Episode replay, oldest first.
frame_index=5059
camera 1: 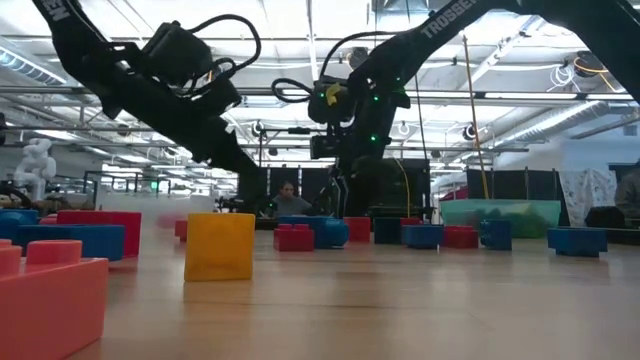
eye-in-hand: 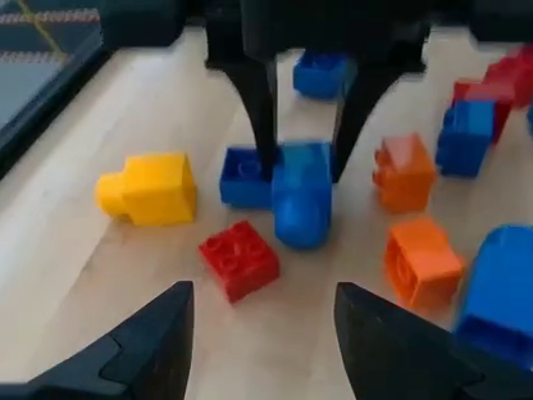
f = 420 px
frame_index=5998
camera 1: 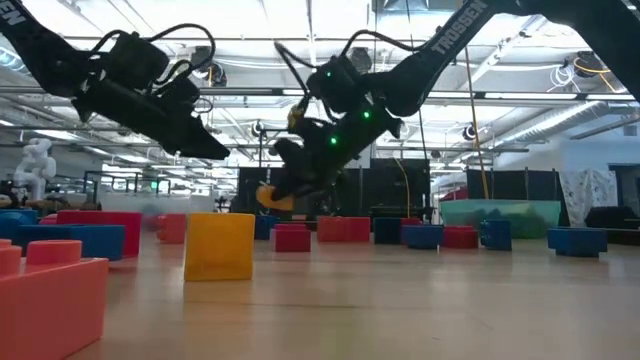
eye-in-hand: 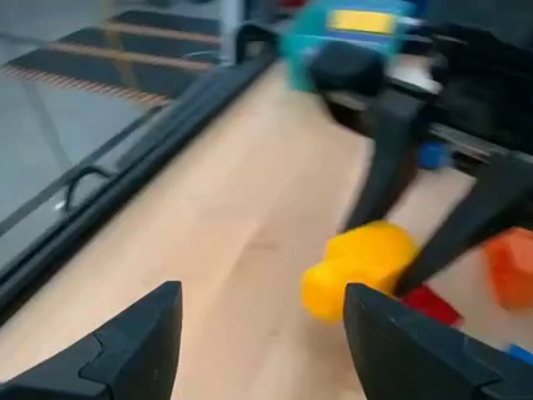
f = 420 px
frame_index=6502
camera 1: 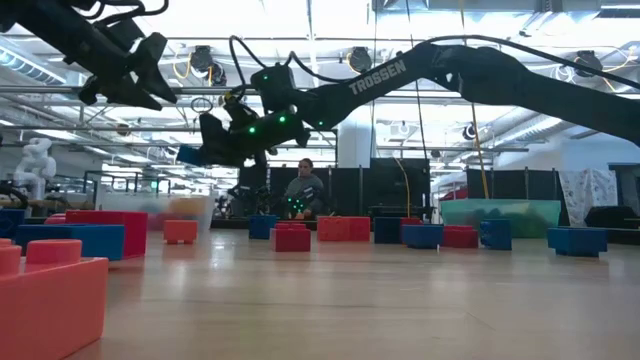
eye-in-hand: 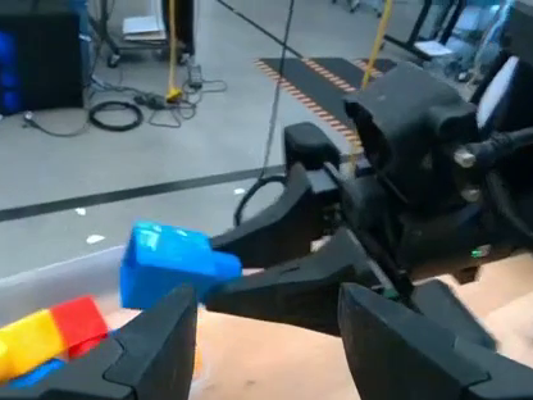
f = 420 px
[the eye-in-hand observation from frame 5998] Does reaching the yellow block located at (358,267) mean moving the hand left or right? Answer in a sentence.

The yellow block located at (358,267) is positioned to the gripper's right.

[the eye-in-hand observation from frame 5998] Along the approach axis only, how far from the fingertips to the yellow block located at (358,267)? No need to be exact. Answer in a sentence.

The approach depth from the fingertips to the yellow block located at (358,267) is about 8 cm.

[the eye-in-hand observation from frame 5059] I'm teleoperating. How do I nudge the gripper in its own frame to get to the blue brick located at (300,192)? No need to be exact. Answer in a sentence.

To touch the blue brick located at (300,192), the robot must shift its gripper 3 cm to the right, 0 cm up and 11 cm forward.

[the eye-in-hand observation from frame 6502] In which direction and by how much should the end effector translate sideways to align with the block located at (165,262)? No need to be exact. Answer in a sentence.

Taken left-right from the claw, the block located at (165,262) is located 4 cm to the left.

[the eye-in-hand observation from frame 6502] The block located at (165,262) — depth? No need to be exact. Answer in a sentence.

The range from the camera to the block located at (165,262) is 19 cm.

